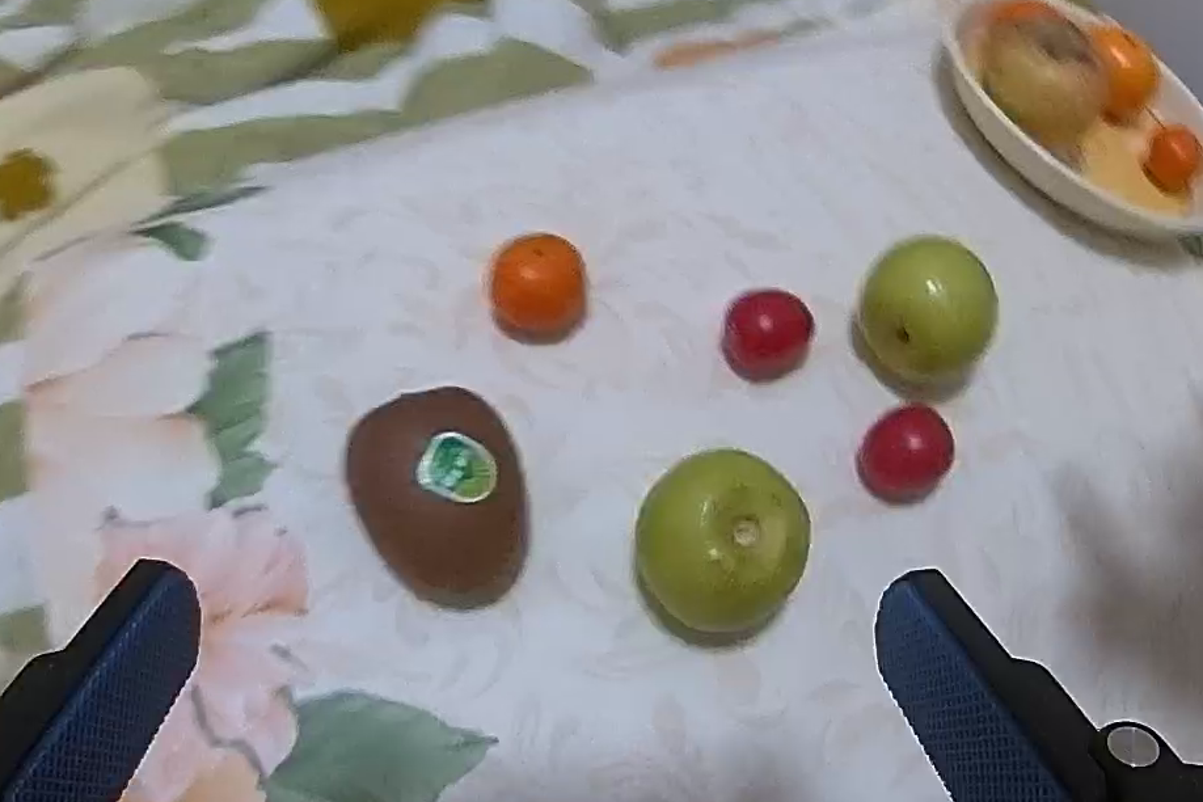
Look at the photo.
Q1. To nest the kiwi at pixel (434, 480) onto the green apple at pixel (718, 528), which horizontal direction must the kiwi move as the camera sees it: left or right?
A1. right

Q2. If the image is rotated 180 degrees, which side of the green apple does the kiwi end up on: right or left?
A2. right

